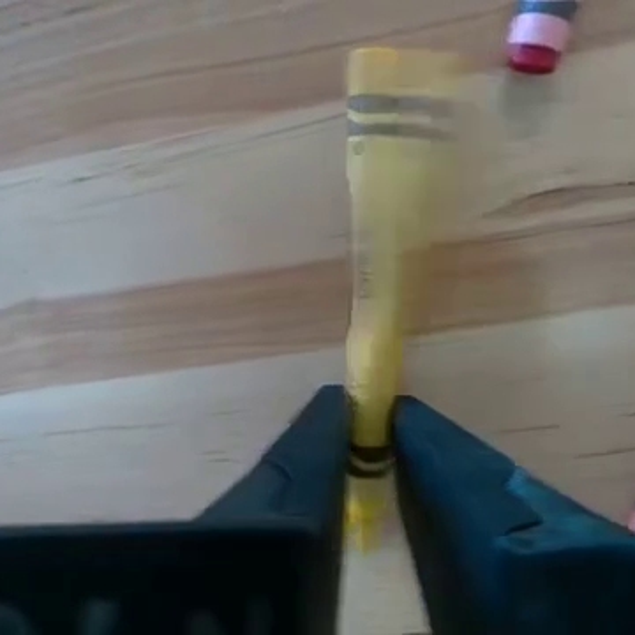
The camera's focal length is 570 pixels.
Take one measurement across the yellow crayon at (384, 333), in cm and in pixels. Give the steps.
Real size ≈ 8.9 cm
Opposite edges: (371, 542), (404, 50)
Size in pixels = √((404 − 371)² + (542 − 50)²) = 493 px
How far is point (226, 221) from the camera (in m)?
0.101
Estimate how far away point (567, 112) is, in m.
0.091
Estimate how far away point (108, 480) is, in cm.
11.5
